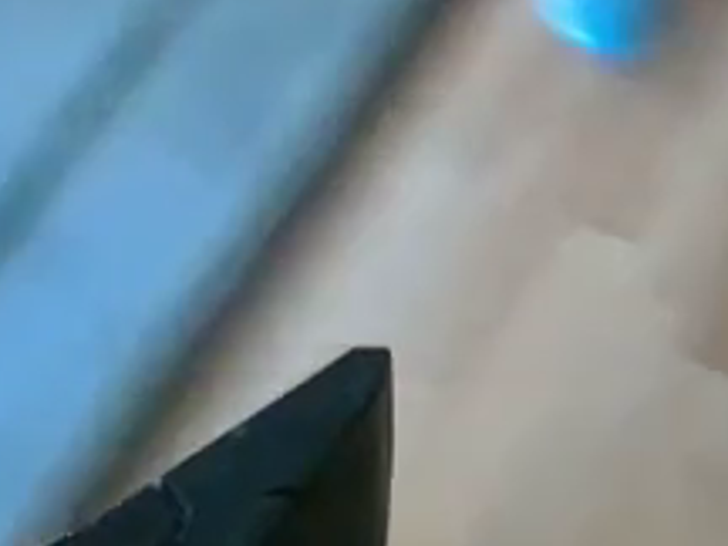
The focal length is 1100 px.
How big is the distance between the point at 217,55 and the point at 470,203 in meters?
1.615

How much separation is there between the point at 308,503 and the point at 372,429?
0.018 m

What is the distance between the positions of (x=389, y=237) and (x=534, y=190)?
8.9cm

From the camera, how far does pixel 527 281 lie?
22.91 inches

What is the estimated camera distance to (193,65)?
217.2 centimetres

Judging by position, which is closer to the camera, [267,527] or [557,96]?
[267,527]

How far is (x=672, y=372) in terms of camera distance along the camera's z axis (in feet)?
1.707

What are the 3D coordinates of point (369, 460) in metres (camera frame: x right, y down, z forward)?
(0.001, 0.016, 0.095)

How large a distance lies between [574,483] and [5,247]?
179.9cm

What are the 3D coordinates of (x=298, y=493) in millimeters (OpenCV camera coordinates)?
(-4, 15, 77)

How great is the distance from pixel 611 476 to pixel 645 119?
0.208 meters

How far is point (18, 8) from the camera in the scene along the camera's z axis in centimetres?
251.3

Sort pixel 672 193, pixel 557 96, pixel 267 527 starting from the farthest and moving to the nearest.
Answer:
1. pixel 557 96
2. pixel 672 193
3. pixel 267 527

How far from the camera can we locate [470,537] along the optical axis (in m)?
0.527

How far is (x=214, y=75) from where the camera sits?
2.133 meters

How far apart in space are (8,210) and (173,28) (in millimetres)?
480

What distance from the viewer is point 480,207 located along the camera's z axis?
0.620 m

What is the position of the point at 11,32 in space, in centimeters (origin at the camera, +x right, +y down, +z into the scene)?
(-75.6, -52.8, 247.5)

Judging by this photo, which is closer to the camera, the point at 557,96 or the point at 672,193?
the point at 672,193

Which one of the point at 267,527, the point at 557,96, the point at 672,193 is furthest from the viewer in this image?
the point at 557,96

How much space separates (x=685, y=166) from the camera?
574mm

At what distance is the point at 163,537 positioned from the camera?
0.072 metres

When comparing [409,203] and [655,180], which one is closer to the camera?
[655,180]
